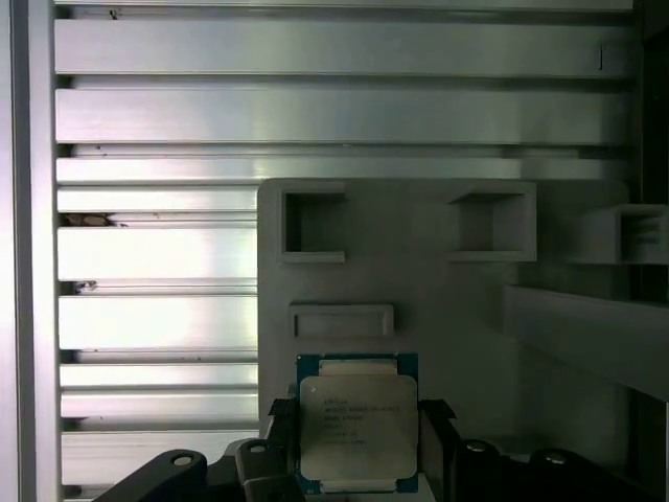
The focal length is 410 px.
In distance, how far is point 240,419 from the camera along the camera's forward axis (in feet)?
0.789

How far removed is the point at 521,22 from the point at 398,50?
7.5cm

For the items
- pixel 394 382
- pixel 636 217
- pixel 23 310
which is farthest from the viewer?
pixel 23 310

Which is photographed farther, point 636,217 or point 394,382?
point 636,217

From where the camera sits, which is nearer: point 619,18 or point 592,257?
point 592,257

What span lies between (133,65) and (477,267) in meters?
0.229

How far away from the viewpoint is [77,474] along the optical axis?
23.9 centimetres

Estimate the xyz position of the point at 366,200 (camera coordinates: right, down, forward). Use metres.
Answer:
(0.018, -0.032, 0.235)

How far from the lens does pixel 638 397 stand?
23.7cm

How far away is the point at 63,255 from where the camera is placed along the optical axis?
23.6cm

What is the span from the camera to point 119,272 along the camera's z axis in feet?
0.779

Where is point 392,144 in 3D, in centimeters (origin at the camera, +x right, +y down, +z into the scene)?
(3.4, -6.5, 24.0)

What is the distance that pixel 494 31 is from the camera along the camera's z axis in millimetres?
241

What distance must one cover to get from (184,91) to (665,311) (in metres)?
0.245

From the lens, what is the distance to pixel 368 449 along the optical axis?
5.62 inches

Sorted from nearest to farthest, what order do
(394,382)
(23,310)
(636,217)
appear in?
1. (394,382)
2. (636,217)
3. (23,310)

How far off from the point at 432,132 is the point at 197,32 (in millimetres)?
148

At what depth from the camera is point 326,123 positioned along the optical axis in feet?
0.784

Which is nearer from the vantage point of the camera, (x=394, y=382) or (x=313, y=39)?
(x=394, y=382)

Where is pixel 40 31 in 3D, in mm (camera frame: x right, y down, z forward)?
(-168, -128, 233)

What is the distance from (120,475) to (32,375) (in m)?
0.077

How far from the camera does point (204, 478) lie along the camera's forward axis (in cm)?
9.8

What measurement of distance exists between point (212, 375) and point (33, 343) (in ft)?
0.342
